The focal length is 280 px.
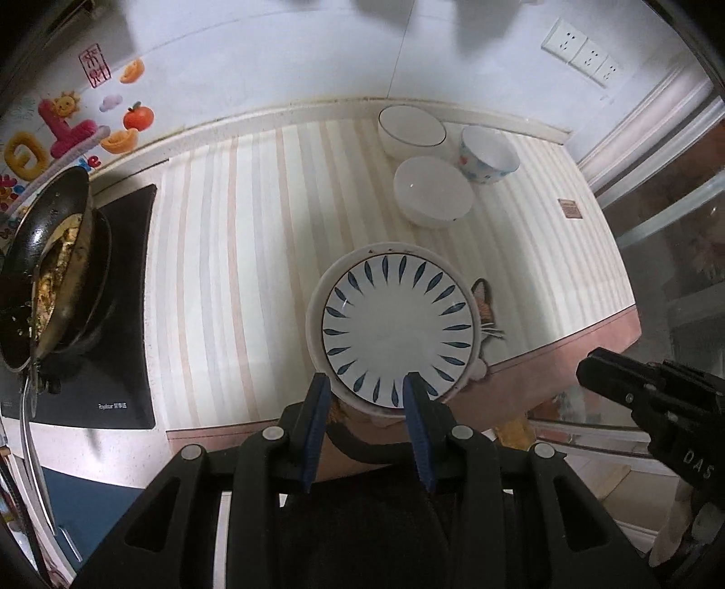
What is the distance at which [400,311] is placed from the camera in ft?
1.106

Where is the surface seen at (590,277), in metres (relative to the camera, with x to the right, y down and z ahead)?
(0.475, -0.066, 0.441)

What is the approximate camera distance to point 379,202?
403mm

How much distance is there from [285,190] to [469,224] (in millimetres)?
298

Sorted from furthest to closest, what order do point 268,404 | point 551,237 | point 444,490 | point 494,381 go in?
1. point 551,237
2. point 494,381
3. point 268,404
4. point 444,490

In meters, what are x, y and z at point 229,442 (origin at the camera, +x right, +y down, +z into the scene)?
(-0.175, 0.172, 0.294)

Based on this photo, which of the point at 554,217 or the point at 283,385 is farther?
the point at 554,217

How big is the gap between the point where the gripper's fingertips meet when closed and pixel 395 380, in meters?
0.193

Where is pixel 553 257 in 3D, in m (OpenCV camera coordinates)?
(0.357, -0.097, 0.432)

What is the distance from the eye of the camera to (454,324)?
0.329 m

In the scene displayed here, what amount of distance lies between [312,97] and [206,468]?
0.533m

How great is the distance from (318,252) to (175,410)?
0.987 feet

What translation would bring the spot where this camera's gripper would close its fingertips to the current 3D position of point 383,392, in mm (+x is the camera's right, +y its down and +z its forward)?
(20, 61, 173)

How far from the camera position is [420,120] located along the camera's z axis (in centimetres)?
39.6

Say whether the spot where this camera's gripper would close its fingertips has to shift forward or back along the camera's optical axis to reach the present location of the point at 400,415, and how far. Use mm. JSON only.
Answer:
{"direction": "forward", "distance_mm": 159}

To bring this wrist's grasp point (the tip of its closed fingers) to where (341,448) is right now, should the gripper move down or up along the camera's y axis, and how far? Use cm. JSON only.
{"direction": "down", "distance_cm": 14.1}

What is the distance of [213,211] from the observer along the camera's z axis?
1.198ft

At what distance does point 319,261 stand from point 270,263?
0.067 metres

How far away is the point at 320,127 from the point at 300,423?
507 millimetres

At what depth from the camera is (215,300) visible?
1.105ft

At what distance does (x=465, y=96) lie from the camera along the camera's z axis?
0.421 meters

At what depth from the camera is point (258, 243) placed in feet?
1.190

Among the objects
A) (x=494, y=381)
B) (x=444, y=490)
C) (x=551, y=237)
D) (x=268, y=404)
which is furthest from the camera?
(x=551, y=237)

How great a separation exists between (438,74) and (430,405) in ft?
1.810

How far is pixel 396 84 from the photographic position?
382 mm

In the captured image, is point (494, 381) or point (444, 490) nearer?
point (444, 490)

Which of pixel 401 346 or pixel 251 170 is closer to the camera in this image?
pixel 401 346
